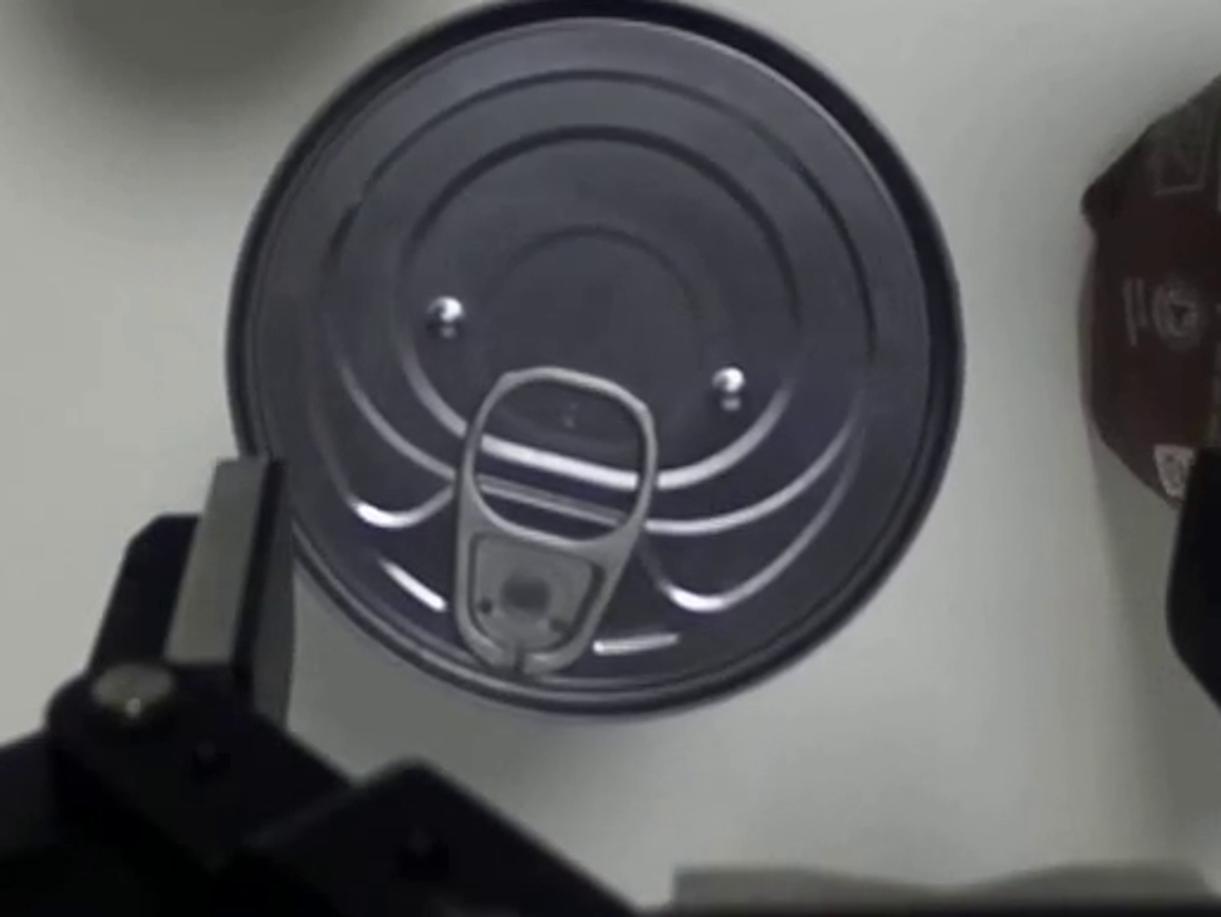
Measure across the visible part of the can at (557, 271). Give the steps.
Physical span ~ 7.4 cm
Edge pixels: (433, 30), (766, 676)
Span in pixels = sqrt((766 - 433)**2 + (676 - 30)**2) = 727 px
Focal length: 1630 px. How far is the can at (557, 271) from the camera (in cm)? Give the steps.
Depth = focal length * physical span / span in pixels = 1630 * 7.4 / 727 = 16.6 cm
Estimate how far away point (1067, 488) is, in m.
0.26
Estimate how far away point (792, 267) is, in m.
0.16
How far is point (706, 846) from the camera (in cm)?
27.0
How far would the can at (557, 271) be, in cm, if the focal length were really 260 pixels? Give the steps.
Depth = focal length * physical span / span in pixels = 260 * 7.4 / 727 = 2.6 cm
